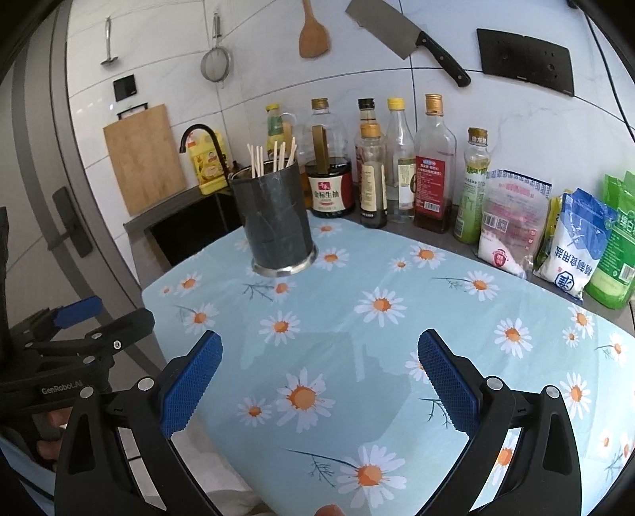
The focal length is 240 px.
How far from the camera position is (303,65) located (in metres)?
0.467

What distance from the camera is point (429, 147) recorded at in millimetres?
357

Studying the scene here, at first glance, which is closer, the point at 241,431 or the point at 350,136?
the point at 241,431

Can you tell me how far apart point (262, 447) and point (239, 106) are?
959 mm

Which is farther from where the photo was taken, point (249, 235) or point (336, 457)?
point (249, 235)

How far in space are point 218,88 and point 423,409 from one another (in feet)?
3.758

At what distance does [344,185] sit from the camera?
49.1 cm

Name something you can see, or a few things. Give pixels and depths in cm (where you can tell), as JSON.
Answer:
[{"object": "cleaver", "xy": [404, 35]}, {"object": "dark cylindrical utensil holder", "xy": [276, 220], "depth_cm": 34.3}, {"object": "daisy-print tablecloth", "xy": [377, 337], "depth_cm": 27.3}]

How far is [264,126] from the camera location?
0.702 m

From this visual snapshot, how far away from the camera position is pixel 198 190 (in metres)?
0.872

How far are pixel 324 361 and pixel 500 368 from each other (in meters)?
0.207

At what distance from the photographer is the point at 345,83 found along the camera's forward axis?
1.434 ft

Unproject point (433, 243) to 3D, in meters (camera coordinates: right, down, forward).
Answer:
(0.212, -0.037, 0.407)

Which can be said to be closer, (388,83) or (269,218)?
(269,218)

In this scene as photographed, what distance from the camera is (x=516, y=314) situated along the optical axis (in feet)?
0.809

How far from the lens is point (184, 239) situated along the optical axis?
0.837m

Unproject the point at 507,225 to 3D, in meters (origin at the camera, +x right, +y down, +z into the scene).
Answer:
(0.293, -0.059, 0.289)

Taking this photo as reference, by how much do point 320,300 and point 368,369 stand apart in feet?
0.409
